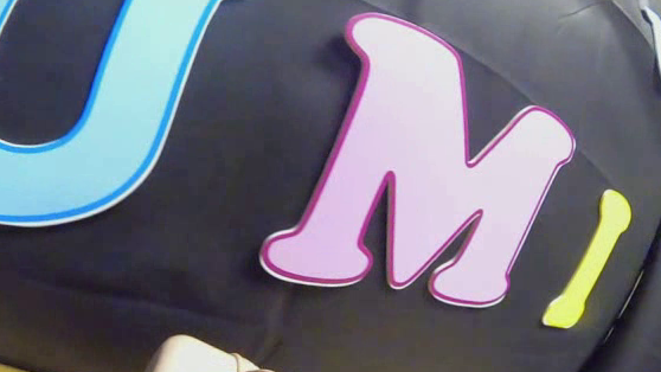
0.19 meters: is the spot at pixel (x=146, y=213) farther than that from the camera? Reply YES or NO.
YES.
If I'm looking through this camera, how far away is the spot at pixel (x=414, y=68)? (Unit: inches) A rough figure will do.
About 14 inches.
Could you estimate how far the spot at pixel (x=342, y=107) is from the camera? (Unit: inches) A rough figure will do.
About 14 inches.
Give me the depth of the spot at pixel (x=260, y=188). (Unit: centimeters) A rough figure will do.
About 34 centimeters.
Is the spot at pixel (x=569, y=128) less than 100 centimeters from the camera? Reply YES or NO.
YES.
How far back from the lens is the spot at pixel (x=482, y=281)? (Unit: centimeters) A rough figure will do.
About 47 centimeters.
